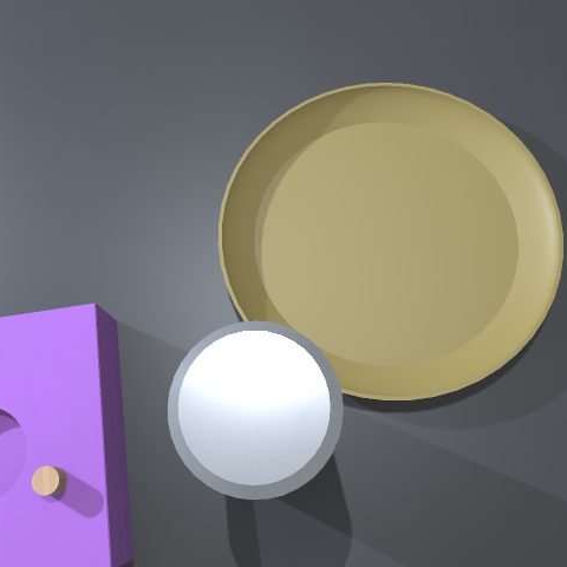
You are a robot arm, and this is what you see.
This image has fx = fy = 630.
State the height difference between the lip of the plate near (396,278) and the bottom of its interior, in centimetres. 1
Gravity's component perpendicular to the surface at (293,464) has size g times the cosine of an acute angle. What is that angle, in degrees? 1
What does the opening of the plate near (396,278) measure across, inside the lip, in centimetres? 17
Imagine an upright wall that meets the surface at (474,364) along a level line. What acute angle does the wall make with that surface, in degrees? 57
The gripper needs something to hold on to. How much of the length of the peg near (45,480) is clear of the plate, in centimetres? 1
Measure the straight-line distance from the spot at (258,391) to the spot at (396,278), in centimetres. 16
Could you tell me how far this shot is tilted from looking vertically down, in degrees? 17
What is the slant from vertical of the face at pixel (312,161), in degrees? 90
